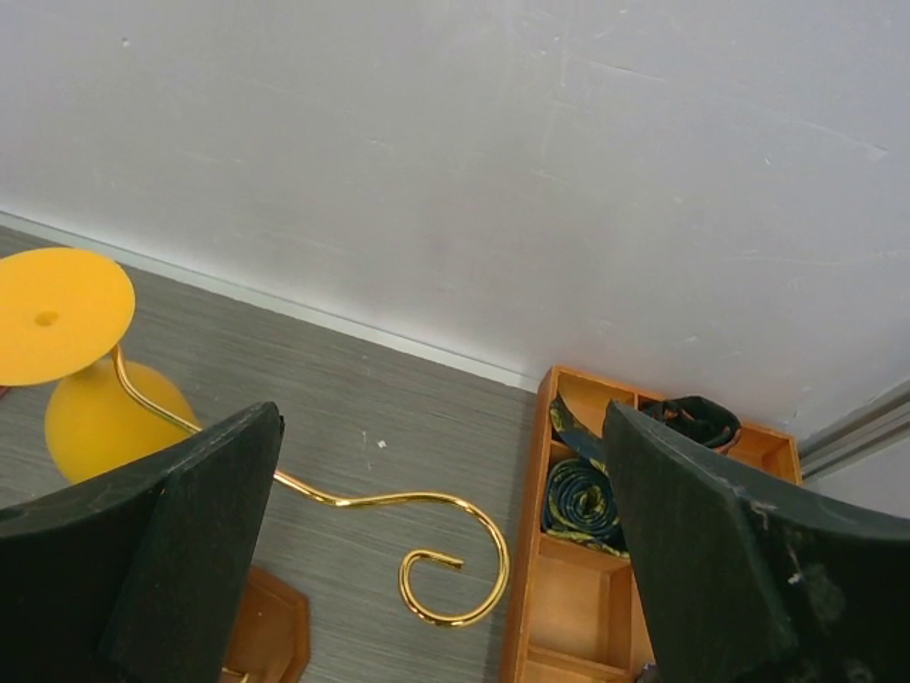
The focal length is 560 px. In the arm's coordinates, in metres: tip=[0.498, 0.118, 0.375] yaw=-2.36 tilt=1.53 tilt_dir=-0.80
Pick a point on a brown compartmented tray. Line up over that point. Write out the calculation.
Brown compartmented tray: pixel (576, 629)
Where the gripper would land: (346, 645)
Error right in the picture ≈ 0.187 m
Error up in the picture ≈ 0.018 m
Picture right, in the arm's axes = (cos(yaw), sin(yaw)) = (cos(-2.36), sin(-2.36)) = (-0.710, -0.704)
Picture up, in the arm's axes = (-sin(yaw), cos(yaw)) = (0.704, -0.710)
Move = error right × picture right + error up × picture up = 0.187 × (-0.710, -0.704) + 0.018 × (0.704, -0.710) = (-0.120, -0.144) m
New position = tip + move = (0.498, 0.118) + (-0.120, -0.144) = (0.378, -0.026) m
Distance to move = √((-0.120)² + (-0.144)²) = 0.187 m
Lined up to begin with (within 0.02 m)? 0.187 ≥ 0.02, so no
